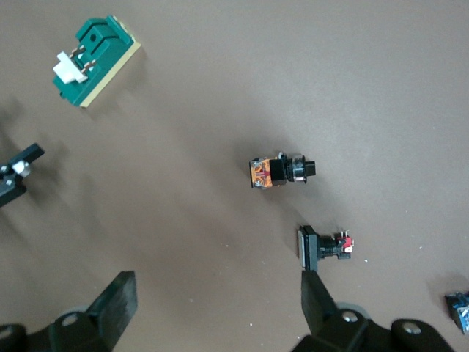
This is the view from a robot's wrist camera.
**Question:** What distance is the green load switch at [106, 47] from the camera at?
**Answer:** About 339 millimeters from the camera.

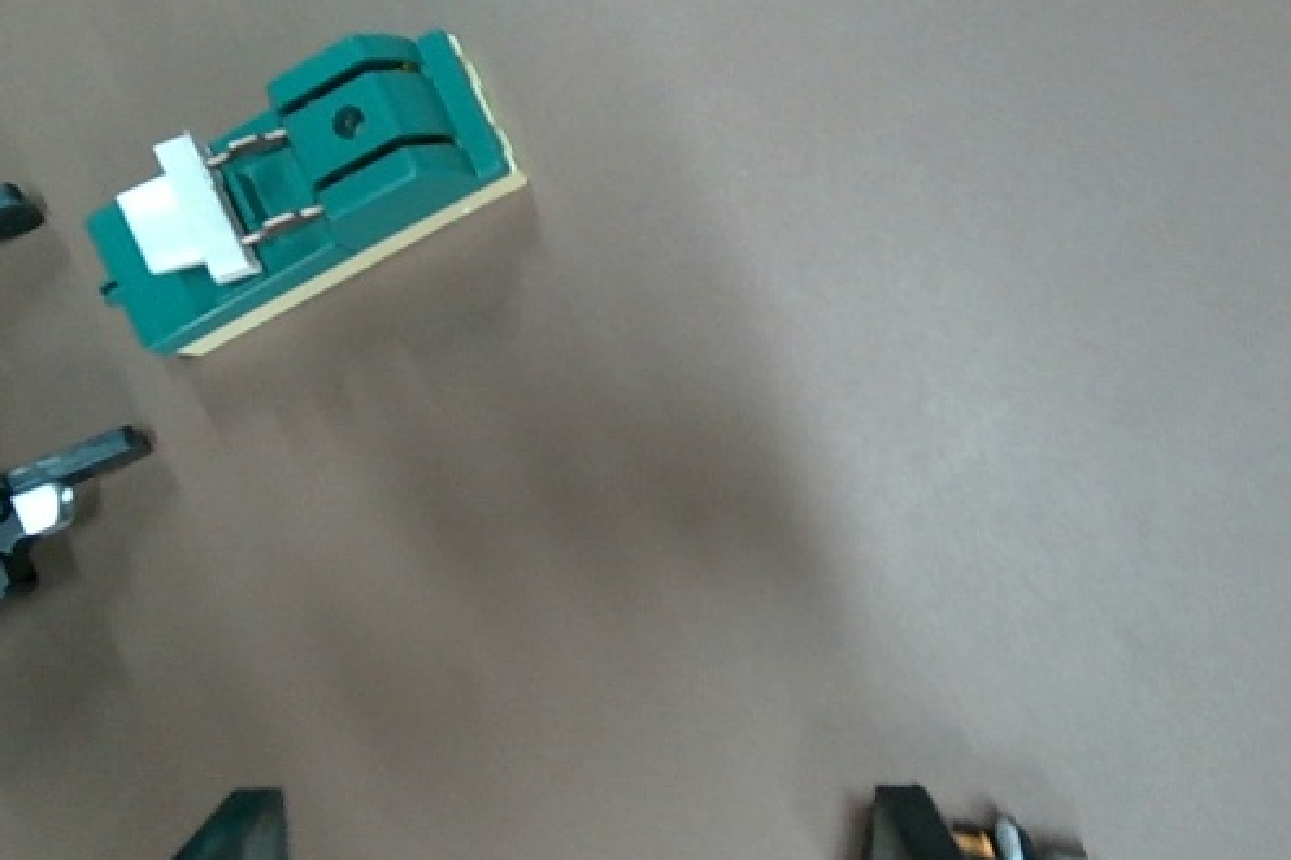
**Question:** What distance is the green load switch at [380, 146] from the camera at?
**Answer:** About 262 millimeters from the camera.

